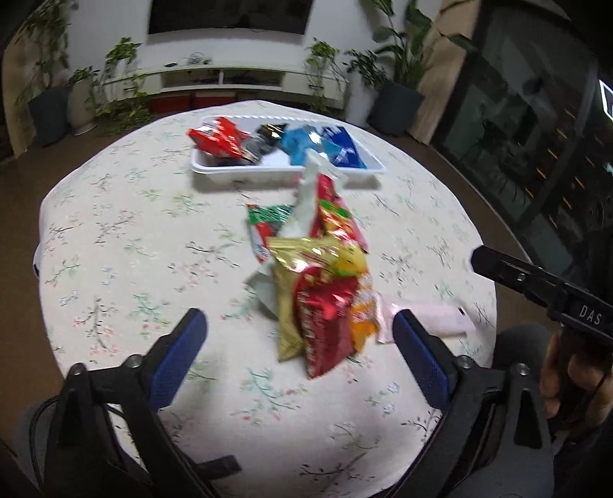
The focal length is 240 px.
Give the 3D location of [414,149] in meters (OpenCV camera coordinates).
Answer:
(1.236, -1.045, 2.168)

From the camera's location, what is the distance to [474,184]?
2.143m

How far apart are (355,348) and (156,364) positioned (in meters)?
0.152

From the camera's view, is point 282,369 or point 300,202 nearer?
point 282,369

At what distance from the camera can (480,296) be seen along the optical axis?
267 mm

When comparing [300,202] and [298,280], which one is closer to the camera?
[298,280]

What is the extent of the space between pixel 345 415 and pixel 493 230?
2.203 meters

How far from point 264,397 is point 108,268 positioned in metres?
0.196

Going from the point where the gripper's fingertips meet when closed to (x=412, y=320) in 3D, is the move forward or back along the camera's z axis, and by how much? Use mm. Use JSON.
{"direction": "back", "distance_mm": 37}

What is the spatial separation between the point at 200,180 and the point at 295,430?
1.031 ft

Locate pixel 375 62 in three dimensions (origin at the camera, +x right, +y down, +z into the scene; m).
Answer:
(0.762, -1.848, 1.738)

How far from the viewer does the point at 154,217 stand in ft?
0.792

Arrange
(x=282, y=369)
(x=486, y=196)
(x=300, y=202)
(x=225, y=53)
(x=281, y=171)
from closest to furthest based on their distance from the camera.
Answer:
(x=282, y=369) → (x=300, y=202) → (x=281, y=171) → (x=225, y=53) → (x=486, y=196)

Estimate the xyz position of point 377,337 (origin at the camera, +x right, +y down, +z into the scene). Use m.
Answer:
(0.073, 0.084, 0.202)

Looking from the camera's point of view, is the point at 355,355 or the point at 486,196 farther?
the point at 486,196

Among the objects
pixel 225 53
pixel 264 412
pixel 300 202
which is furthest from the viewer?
pixel 225 53

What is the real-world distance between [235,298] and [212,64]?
2156 mm

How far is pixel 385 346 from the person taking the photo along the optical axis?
0.197 metres

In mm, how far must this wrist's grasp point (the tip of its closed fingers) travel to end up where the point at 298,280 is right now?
19

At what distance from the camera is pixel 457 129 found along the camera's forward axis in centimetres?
227.3

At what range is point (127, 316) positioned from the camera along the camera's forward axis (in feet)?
0.535

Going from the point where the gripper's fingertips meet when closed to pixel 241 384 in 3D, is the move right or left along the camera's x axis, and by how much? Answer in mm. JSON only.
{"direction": "left", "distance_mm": 44}

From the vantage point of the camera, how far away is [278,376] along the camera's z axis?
166 millimetres

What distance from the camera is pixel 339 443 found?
0.132m

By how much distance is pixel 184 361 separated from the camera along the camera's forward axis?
7.9 centimetres

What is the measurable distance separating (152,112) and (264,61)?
112.1cm

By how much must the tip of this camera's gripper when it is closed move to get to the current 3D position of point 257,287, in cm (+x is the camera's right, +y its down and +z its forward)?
(-3.2, -0.3, 5.0)
